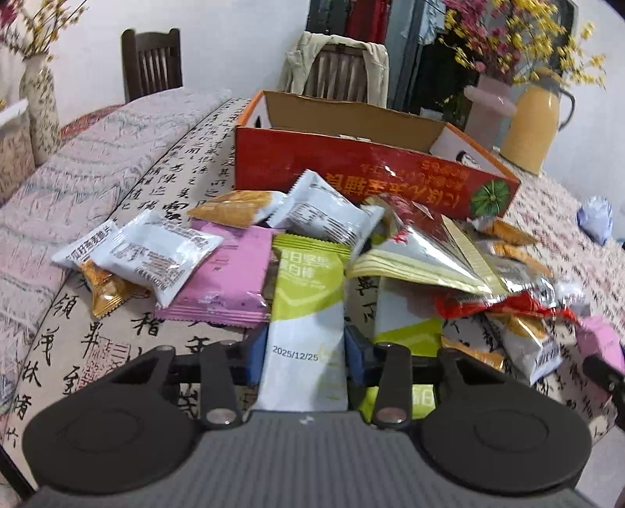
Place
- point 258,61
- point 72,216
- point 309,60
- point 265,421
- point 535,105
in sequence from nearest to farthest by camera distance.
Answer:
point 265,421 < point 72,216 < point 535,105 < point 309,60 < point 258,61

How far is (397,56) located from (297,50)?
43.96 inches

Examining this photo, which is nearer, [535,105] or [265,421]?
[265,421]

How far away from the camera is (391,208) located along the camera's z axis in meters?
0.21

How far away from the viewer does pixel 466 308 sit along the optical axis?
151 mm

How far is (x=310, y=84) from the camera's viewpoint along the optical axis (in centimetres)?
125.1

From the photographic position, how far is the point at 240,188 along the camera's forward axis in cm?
27.6

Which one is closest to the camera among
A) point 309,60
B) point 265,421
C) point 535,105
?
point 265,421

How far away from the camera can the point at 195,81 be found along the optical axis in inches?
50.45

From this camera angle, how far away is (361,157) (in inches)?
10.10

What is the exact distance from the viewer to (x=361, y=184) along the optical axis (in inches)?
10.91

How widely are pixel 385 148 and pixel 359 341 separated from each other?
0.20 m

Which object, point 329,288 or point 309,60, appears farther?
point 309,60

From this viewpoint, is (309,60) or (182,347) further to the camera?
(309,60)

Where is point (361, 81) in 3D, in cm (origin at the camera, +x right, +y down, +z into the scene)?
(26.3, -87.6, 123.6)

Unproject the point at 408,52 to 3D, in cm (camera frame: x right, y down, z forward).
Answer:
(72.7, -151.3, 165.1)

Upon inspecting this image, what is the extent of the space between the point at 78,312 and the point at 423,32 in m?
2.79

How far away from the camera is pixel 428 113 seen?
3235mm

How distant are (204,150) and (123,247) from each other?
0.778 feet

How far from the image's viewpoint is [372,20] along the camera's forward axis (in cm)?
108.7

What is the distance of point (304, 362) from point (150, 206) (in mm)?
217

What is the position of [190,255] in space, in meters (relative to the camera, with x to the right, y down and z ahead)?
(-0.072, -0.002, 0.169)

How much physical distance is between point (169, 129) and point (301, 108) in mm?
210
